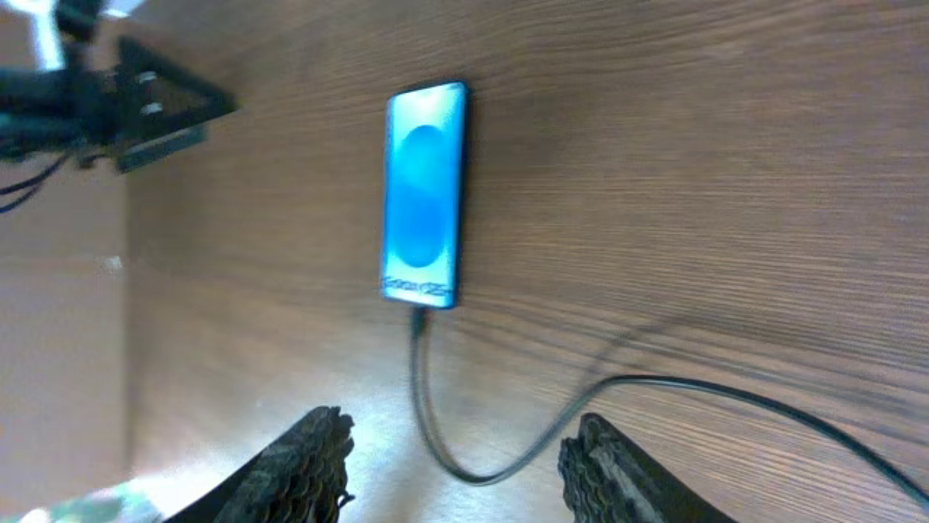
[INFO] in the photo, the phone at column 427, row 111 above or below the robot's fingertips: above
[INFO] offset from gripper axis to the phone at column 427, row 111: 3 cm left, then 3 cm up
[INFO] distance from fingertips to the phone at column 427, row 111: 28 cm
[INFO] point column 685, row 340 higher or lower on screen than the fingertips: higher
